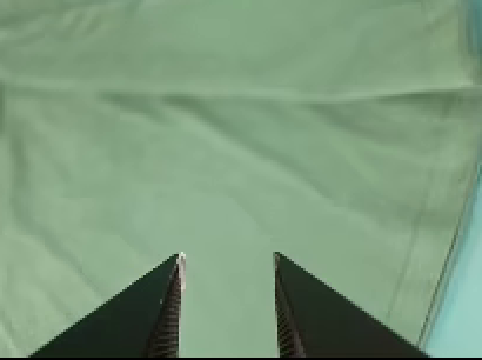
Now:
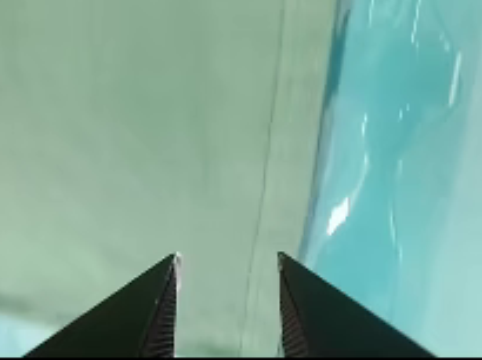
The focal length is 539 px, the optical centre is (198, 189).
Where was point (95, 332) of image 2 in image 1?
on the gripper
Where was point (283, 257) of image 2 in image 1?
on the gripper
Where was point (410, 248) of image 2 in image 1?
out of view
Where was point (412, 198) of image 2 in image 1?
out of view
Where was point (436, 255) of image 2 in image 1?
out of view
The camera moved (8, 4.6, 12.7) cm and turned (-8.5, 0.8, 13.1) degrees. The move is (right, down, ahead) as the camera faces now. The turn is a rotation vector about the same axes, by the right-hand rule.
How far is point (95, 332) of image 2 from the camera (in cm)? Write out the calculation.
Match in image 1: it moves with the camera, so can't triangulate
Estimated depth ≈ 11.3 cm
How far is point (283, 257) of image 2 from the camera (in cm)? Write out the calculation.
Match in image 1: it moves with the camera, so can't triangulate
Estimated depth ≈ 16.4 cm
